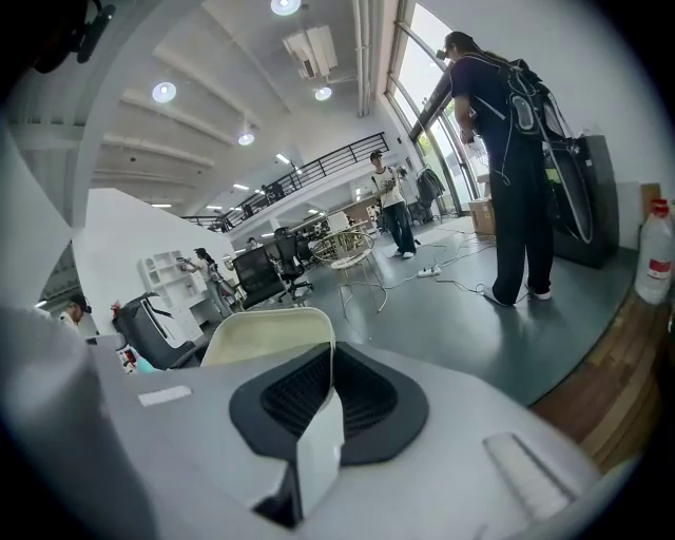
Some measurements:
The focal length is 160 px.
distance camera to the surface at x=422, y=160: 375 centimetres
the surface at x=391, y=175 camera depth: 197 centimetres
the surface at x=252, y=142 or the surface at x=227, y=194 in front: the surface at x=252, y=142
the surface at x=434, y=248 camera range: 212 centimetres
